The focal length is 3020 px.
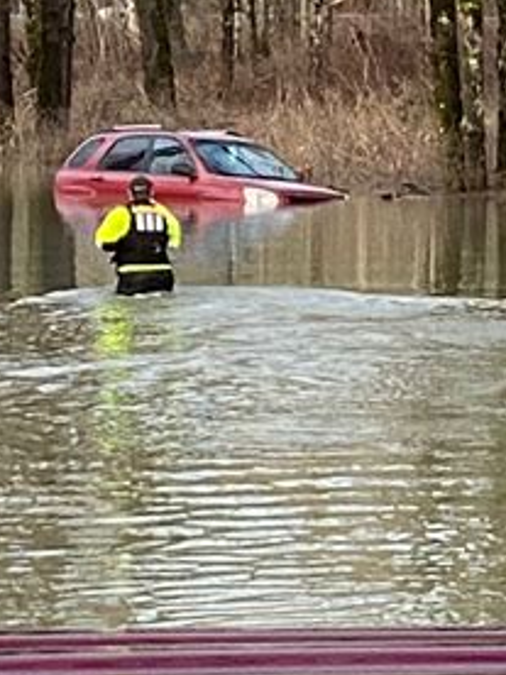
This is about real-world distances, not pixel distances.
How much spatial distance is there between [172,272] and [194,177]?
12323 millimetres

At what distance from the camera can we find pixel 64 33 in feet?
164

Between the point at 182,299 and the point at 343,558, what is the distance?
38.9 feet

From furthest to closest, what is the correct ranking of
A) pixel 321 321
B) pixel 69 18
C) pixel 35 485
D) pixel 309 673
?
pixel 69 18 → pixel 321 321 → pixel 35 485 → pixel 309 673

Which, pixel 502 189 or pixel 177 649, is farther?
pixel 502 189

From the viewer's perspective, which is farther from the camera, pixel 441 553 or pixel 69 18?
pixel 69 18

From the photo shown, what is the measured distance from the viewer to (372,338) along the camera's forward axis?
2084 centimetres

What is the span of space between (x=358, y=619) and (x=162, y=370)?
875cm

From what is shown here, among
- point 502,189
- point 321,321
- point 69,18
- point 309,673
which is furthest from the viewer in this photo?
point 69,18

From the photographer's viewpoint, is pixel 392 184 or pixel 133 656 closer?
pixel 133 656

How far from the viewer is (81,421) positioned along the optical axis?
1658 cm

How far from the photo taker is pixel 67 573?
11.6 m

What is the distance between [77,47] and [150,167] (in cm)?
3220

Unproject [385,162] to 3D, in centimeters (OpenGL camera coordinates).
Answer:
(179, 237, -4109)

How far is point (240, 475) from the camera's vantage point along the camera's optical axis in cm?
1426

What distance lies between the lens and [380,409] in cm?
1696

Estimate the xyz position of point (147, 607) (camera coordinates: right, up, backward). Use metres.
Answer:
(-0.37, -0.96, -10.71)

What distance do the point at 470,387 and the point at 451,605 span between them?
23.8 feet

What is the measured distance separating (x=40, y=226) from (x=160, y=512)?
21.0 m

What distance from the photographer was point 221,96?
54.9 m

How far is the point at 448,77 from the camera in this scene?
3882 cm

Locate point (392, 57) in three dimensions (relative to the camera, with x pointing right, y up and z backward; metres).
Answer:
(2.55, 5.13, -55.40)

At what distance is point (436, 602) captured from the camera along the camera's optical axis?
35.8 ft
